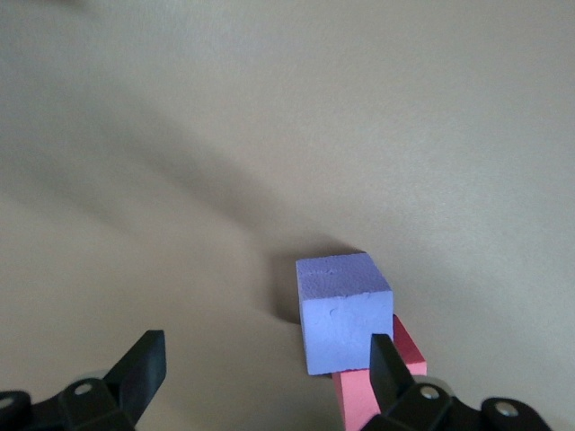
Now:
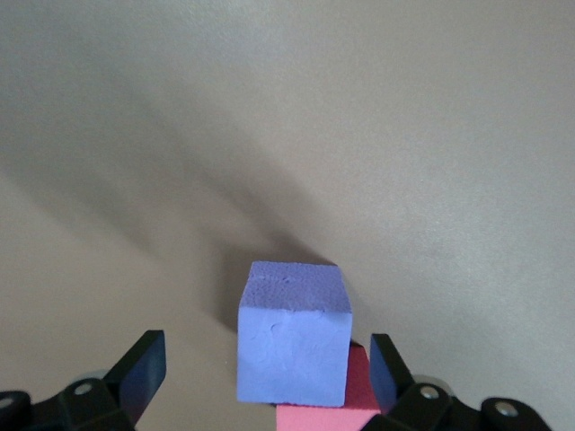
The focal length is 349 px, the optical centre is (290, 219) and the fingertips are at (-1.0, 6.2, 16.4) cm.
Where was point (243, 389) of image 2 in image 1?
[312, 365]
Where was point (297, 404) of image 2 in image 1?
[357, 369]
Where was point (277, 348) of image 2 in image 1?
[336, 328]
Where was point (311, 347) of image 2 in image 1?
[363, 323]
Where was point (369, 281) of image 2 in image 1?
[394, 260]
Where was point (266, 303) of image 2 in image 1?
[322, 294]
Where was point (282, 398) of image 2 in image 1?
[344, 366]
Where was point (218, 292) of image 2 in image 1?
[269, 291]
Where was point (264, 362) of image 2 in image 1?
[327, 340]
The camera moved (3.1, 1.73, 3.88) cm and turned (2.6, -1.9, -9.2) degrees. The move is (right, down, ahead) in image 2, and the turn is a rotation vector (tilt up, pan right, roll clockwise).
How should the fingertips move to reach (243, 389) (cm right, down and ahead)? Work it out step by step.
Same point in image 1: (312, 365)
Lens distortion: small
Corrected for the turn = (312, 365) rotated by (-2.6, 1.9, 9.2) degrees = (299, 387)
Parallax in x = 299 - 243 = 56 px
Pixels from centre = 299 - 290 = 9 px
Depth = (focal length * move right - pixels from centre * move ahead) / parallax = (349 * 3.1 - 9 * 3.88) / 56 = (1081.9 - 34.92) / 56 = 1046.98 / 56 = 18.7 cm
Right of the camera = (x - centre x) * depth / focal length = (243 - 290) * 18.7 / 349 = -2.5 cm
Down from the camera = (y - centre y) * depth / focal length = (389 - 219) * 18.7 / 349 = 9.1 cm
Offset = (right, down, depth) - fingertips = (-2.5, 9.1, 18.7) - (-1.0, 6.2, 16.4) = (-1.5, 2.9, 2.3) cm
Is that point where the fingertips would close? no
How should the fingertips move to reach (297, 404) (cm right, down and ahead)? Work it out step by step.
Same point in image 1: (357, 369)
Lens distortion: small
Corrected for the turn = (357, 369) rotated by (-2.6, 1.9, 9.2) degrees = (344, 399)
Parallax in x = 344 - 297 = 47 px
Pixels from centre = 344 - 290 = 54 px
Depth = (focal length * move right - pixels from centre * move ahead) / parallax = (349 * 3.1 - 54 * 3.88) / 47 = (1081.9 - 209.52) / 47 = 872.38 / 47 = 18.6 cm
Right of the camera = (x - centre x) * depth / focal length = (297 - 290) * 18.6 / 349 = 0.4 cm
Down from the camera = (y - centre y) * depth / focal length = (404 - 219) * 18.6 / 349 = 9.9 cm
Offset = (right, down, depth) - fingertips = (0.4, 9.9, 18.6) - (-1.0, 6.2, 16.4) = (1.4, 3.7, 2.2) cm
Is that point where the fingertips would close? no
